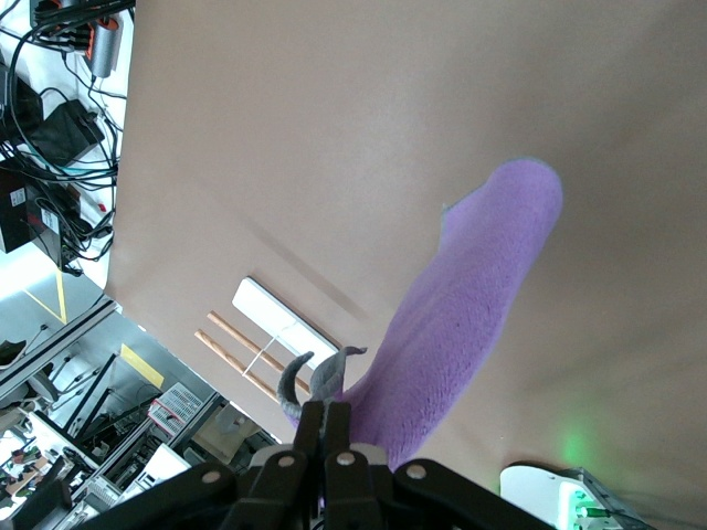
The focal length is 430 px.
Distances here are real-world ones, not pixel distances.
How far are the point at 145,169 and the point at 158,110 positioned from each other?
0.156 meters

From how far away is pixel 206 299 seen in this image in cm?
101.6

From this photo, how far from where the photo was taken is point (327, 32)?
0.503m

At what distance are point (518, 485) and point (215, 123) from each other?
0.848 metres

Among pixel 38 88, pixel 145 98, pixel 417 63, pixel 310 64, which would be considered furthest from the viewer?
pixel 38 88

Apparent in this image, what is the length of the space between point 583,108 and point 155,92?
0.634 meters

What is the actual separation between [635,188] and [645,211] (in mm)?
29

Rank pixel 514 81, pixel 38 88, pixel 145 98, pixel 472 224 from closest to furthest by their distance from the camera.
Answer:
pixel 472 224, pixel 514 81, pixel 145 98, pixel 38 88

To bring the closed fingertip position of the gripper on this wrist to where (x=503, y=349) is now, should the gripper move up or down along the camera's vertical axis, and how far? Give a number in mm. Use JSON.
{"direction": "down", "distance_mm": 68}

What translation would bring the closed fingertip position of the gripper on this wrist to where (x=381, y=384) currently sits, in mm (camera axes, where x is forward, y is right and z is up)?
(18, 22, 9)

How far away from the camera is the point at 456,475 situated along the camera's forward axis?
10.8 centimetres

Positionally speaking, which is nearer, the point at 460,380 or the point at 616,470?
the point at 460,380

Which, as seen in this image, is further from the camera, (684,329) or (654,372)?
(654,372)

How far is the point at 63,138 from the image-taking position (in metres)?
0.899

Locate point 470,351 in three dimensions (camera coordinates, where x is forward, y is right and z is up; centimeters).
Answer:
(18.7, 5.0, -3.7)

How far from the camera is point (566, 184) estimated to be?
47.2 centimetres

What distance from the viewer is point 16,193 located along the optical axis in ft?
3.469

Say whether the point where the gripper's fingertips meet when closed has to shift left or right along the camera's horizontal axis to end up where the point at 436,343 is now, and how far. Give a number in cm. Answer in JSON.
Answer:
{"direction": "right", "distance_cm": 4.6}

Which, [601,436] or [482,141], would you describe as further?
[601,436]

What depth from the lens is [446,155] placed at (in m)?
0.520

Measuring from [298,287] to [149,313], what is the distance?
639 mm

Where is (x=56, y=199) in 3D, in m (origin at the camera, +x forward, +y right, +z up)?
(1.049, -0.742, 0.167)

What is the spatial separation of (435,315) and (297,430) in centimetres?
8.5

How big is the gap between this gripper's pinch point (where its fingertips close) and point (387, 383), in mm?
31

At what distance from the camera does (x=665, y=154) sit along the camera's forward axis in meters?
0.411

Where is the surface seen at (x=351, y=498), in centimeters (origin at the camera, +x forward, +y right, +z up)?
(9.4, -0.1, -5.1)

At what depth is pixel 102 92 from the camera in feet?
2.518
